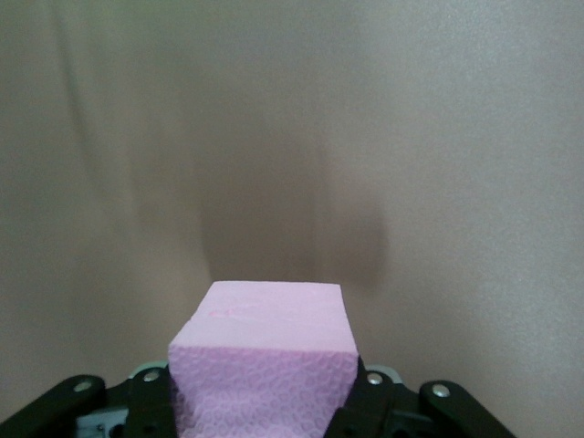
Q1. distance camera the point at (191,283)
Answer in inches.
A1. 8.8 in or so.

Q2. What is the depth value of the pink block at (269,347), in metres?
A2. Maybe 0.110 m.

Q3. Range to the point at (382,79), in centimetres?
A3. 18.1 cm, roughly.

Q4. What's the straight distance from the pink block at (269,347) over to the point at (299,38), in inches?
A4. Somewhere around 6.3 in.

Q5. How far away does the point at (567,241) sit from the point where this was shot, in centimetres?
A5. Roughly 16.7 cm.

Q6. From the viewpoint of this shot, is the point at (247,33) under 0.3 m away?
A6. Yes

